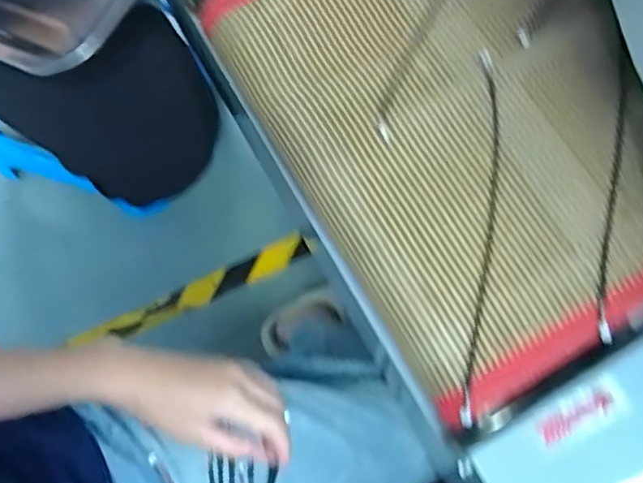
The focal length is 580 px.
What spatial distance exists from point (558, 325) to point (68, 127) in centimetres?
47.6

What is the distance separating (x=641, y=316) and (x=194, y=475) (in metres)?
0.358

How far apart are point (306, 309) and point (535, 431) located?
23.02 inches

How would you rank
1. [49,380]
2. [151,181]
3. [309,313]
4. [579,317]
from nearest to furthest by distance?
1. [49,380]
2. [579,317]
3. [151,181]
4. [309,313]

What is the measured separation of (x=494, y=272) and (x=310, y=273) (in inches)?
23.82

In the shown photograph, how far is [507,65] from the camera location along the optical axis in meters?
0.472

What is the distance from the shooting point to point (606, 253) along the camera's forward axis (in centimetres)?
43.1

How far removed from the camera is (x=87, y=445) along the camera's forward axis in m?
0.436

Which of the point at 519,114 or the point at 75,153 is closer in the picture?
the point at 519,114

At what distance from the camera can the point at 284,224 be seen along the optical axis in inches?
41.79

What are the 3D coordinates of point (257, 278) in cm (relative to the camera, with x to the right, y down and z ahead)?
(-11.4, 6.6, 102.5)

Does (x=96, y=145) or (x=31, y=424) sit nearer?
(x=31, y=424)

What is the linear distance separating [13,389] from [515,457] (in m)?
0.327

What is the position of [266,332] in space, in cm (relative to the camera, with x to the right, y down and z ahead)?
(-8.7, 14.3, 91.0)

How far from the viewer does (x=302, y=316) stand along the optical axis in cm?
93.6

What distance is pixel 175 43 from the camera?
54.6 cm

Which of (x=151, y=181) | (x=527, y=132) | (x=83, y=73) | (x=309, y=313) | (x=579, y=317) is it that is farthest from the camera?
(x=309, y=313)

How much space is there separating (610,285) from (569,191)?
0.254 ft

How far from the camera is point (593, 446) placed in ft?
1.267

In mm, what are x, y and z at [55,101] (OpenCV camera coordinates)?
(-254, -133, 549)

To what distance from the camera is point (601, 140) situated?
18.16 inches

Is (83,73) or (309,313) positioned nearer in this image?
(83,73)

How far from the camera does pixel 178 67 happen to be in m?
0.560
